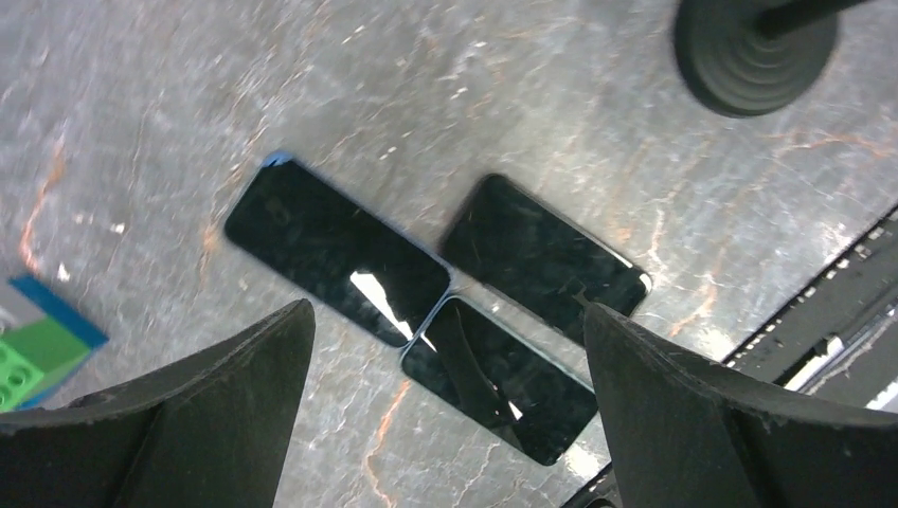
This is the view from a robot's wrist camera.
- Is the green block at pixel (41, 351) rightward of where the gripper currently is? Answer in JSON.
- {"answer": false}
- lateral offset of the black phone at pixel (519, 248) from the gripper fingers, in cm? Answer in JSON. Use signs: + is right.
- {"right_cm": 4.7}
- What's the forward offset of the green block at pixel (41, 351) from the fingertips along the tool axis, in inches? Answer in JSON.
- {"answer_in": 1.7}
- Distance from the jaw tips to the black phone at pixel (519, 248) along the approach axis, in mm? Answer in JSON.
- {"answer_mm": 126}
